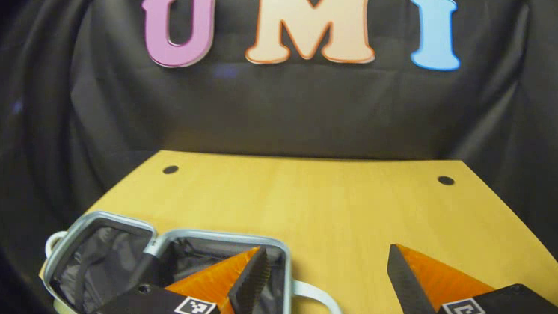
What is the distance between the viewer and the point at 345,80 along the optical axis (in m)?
0.59

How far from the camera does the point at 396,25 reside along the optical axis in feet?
1.57

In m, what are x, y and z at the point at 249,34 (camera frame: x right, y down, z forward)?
(-0.095, -0.363, 0.555)

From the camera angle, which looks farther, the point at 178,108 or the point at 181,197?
the point at 178,108

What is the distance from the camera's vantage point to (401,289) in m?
0.10

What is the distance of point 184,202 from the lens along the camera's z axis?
0.54 metres

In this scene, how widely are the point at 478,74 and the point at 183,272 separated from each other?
0.92 meters

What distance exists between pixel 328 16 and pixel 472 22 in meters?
0.44

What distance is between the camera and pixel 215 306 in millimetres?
75

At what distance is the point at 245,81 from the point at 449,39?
1.957ft

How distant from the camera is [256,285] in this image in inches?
4.81

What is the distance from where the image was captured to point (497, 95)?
49.2 centimetres

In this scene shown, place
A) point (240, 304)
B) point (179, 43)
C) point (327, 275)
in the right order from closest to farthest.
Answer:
point (240, 304), point (327, 275), point (179, 43)

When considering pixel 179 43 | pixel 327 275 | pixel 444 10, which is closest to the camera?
pixel 327 275

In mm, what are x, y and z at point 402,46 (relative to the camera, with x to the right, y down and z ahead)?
(311, -335, 506)

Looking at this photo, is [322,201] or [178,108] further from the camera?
[178,108]

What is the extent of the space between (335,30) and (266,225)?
0.55 meters

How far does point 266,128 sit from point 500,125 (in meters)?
0.74

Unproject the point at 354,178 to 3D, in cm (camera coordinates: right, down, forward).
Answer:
(19.8, 6.6, 61.0)

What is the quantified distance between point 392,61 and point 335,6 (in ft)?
0.75

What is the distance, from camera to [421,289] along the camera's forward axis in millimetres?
76

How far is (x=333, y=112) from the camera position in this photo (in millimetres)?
642
